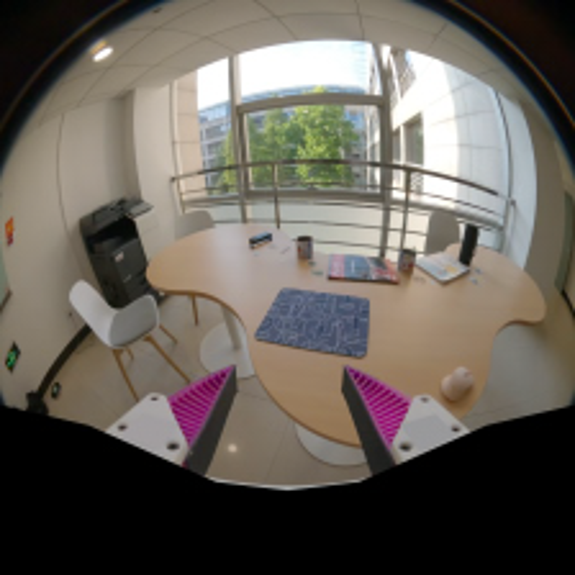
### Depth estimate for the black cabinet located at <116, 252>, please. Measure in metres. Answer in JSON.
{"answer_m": 1.41}

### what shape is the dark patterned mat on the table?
it's roughly rectangular with rounded corners.

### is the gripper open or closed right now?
the gripper is open.

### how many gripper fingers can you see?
two fingers

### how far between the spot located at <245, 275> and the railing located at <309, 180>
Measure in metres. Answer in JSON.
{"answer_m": 1.61}

